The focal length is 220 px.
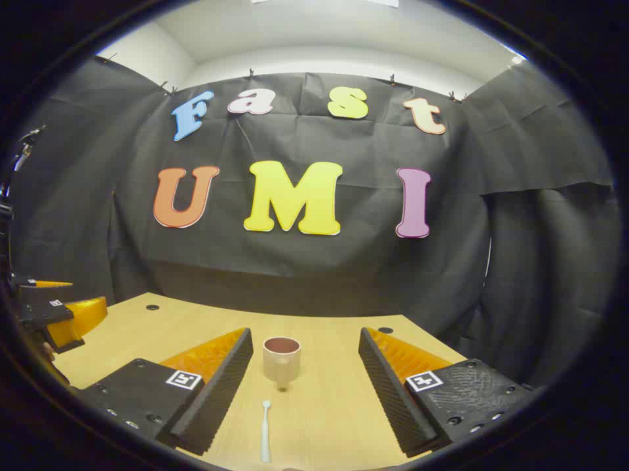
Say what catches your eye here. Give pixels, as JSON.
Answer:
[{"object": "toothbrush", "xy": [265, 424]}]

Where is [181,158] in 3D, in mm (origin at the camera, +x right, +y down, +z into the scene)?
(-622, -419, 780)

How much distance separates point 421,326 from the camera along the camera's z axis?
28.27 inches

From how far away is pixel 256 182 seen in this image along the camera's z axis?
0.780m

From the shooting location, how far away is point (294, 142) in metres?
0.805

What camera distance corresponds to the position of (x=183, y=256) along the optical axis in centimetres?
71.3

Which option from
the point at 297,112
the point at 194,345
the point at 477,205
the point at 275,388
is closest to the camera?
the point at 275,388

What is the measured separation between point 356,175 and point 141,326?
3.211 ft

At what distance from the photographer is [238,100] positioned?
82.0cm

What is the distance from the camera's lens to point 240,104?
81.8cm

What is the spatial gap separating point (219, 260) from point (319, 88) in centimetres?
107.2

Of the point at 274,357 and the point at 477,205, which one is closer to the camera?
the point at 274,357

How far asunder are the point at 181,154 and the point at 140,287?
742 mm

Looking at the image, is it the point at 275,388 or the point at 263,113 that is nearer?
the point at 275,388

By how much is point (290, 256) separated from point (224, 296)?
1.027ft

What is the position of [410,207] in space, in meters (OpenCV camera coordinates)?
(0.365, -0.121, 0.735)

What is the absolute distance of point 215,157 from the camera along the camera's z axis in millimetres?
790

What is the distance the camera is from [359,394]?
0.304m
